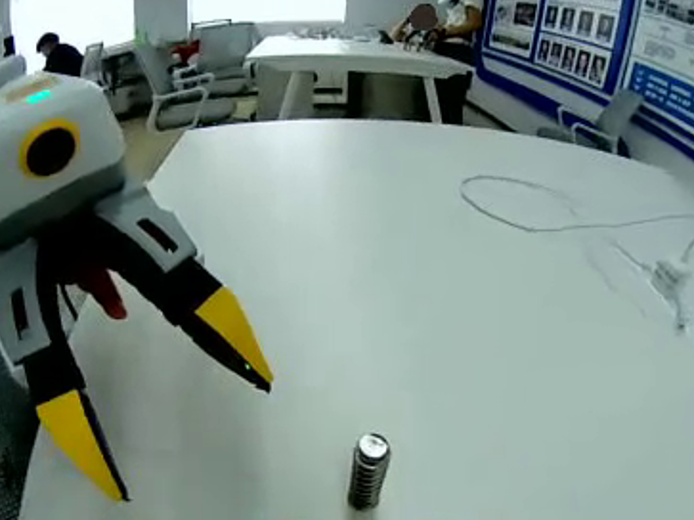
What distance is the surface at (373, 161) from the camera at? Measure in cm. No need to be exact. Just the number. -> 56
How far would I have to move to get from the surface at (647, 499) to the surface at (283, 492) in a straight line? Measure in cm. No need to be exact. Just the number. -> 23
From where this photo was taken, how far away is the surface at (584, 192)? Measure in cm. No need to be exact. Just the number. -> 56
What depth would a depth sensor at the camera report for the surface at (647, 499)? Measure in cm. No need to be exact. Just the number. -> 17
